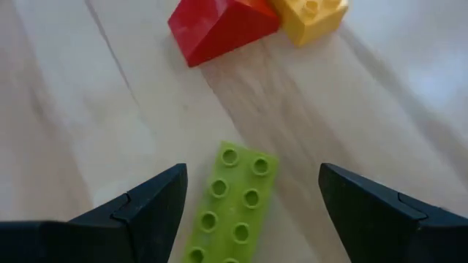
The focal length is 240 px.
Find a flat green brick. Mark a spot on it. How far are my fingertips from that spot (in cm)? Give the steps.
Where the fingertips would meet: pixel (257, 175), depth: about 11.0 cm
Flat green brick: pixel (234, 204), depth: about 11.3 cm
Forward = object depth - fingertip depth = 11.3 - 11.0 = 0.3 cm
Right of the fingertips: about -1.1 cm
Down from the fingertips: about 1.5 cm
Total distance = sqrt(forward^2 + right^2 + down^2) = sqrt(0.3^2 + (-1.1)^2 + 1.5^2) = 1.9 cm
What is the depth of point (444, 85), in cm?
14.7
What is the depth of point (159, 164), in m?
0.13
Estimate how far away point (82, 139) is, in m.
0.14
